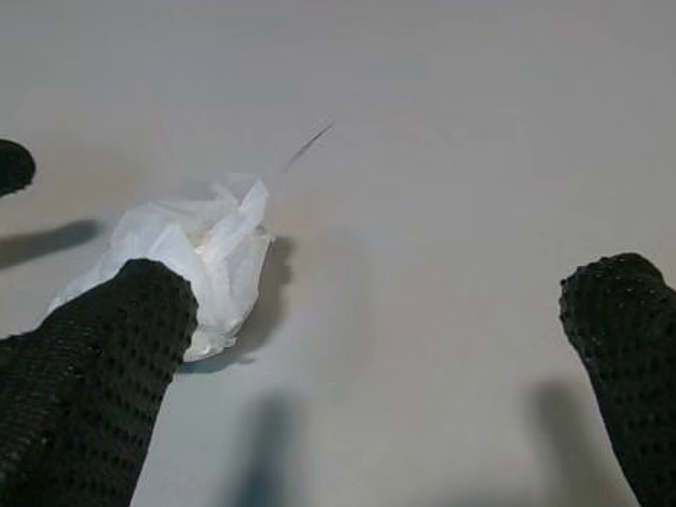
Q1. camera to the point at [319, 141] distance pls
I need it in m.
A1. approx. 0.240 meters

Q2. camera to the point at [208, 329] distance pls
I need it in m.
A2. approx. 0.178 meters

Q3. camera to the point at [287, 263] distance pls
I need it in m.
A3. approx. 0.202 meters

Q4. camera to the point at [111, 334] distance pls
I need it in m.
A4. approx. 0.075 meters

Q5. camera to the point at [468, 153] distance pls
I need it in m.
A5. approx. 0.228 meters

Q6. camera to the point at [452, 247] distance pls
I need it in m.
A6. approx. 0.198 meters

